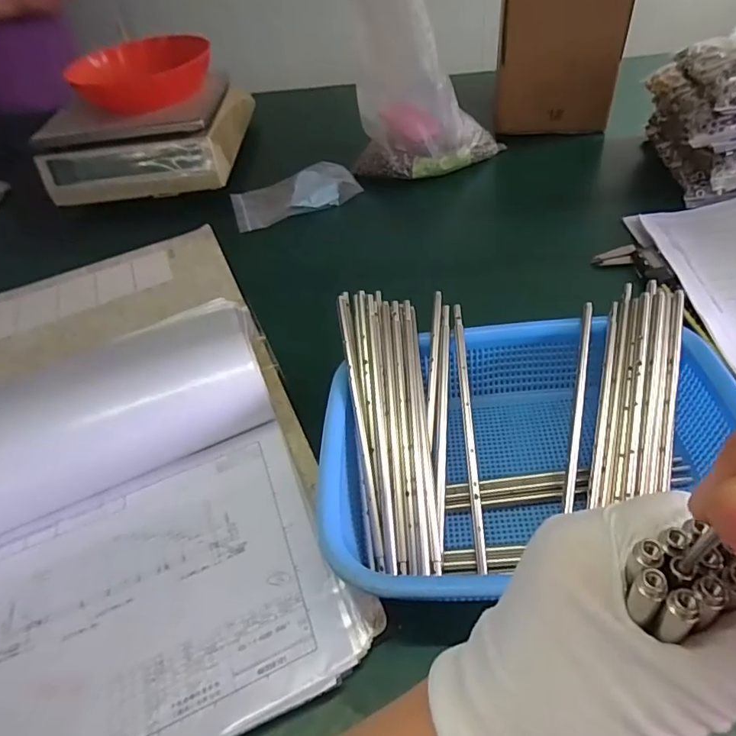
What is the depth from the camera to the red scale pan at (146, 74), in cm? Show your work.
Opposite edges: (65, 81), (210, 55)
Real span across the view ≈ 23.0 cm
Span in pixels = sqrt((210 - 65)^2 + (81 - 55)^2) = 147 px
Focal length ≈ 490 px
Distance = focal length * real span / span in pixels = 490 * 23.0 / 147 = 76.7 cm
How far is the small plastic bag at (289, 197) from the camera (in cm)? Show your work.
Opposite edges: (234, 213), (354, 176)
Real span across the view ≈ 18.8 cm
Span in pixels = sqrt((354 - 234)^2 + (213 - 176)^2) = 126 px
Distance = focal length * real span / span in pixels = 490 * 18.8 / 126 = 73.1 cm
